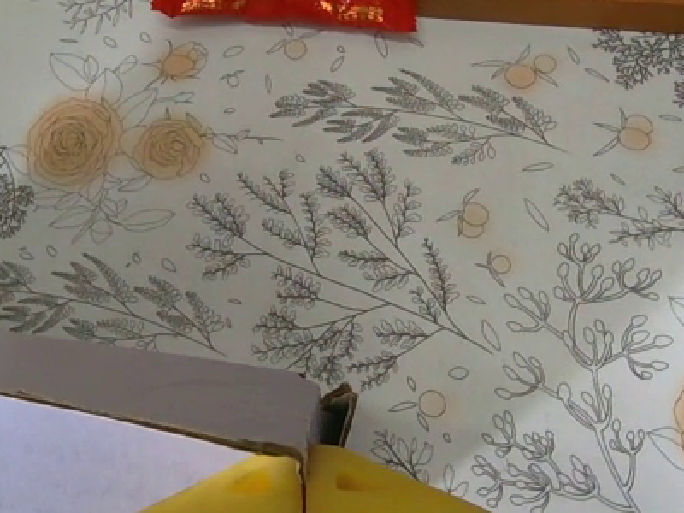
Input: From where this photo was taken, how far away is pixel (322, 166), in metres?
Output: About 0.255 m
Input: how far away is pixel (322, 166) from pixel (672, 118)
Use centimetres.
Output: About 13.2 cm
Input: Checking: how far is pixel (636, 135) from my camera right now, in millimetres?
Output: About 253 mm
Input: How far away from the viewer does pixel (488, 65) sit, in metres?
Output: About 0.264 m
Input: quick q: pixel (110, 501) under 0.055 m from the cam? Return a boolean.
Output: False
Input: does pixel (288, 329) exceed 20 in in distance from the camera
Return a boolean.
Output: False
